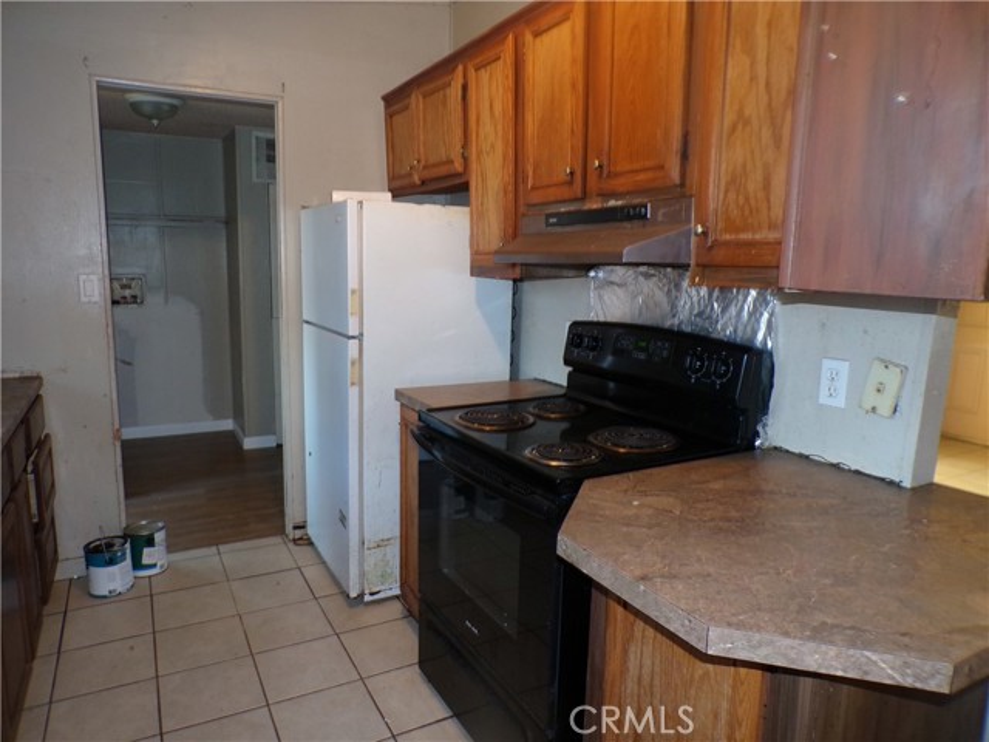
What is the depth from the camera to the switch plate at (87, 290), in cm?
283.3
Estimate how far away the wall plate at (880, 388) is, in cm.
162.7
